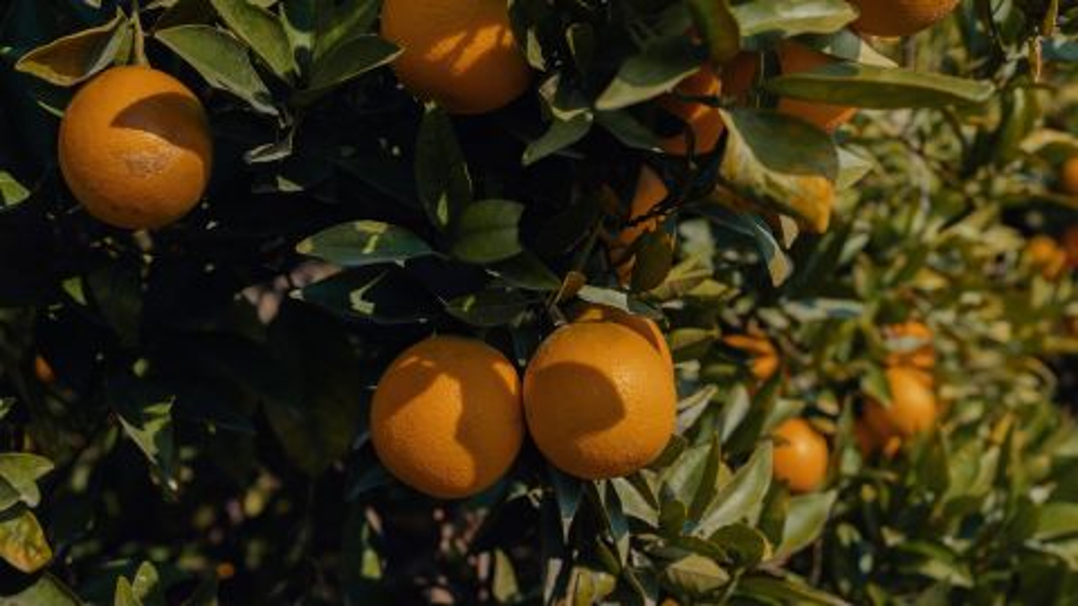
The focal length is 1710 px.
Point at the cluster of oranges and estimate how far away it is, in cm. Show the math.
Pixel: (553, 402)
Edges: (371, 429), (672, 382)
Span in pixels = sqrt((672 - 371)^2 + (429 - 382)^2) = 305 px
Physical span: about 15.1 cm
Distance = focal length * physical span / span in pixels = 1710 * 15.1 / 305 = 84.7 cm
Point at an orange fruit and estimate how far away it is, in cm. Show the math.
Pixel: (135, 149)
Edges: (115, 68), (156, 227)
Span in pixels = sqrt((156 - 115)^2 + (227 - 68)^2) = 164 px
Physical span: about 8.0 cm
Distance = focal length * physical span / span in pixels = 1710 * 8.0 / 164 = 83.4 cm
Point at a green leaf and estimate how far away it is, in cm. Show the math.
Pixel: (879, 88)
Edges: (766, 84), (993, 90)
Span in pixels = sqrt((993 - 766)^2 + (90 - 84)^2) = 227 px
Physical span: about 10.0 cm
Distance = focal length * physical span / span in pixels = 1710 * 10.0 / 227 = 75.3 cm
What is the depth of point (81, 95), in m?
0.838
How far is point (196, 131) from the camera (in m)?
0.848
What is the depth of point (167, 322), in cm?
101.1
